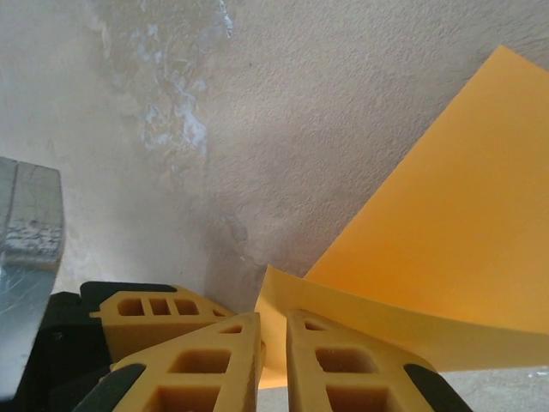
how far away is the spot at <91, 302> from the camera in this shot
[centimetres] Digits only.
12.8

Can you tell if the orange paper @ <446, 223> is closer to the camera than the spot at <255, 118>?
Yes.

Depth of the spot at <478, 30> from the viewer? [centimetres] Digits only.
7.9

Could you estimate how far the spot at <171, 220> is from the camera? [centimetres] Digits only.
16.2

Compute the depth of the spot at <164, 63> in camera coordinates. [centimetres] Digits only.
13.6

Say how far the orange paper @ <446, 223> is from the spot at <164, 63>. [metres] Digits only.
0.119

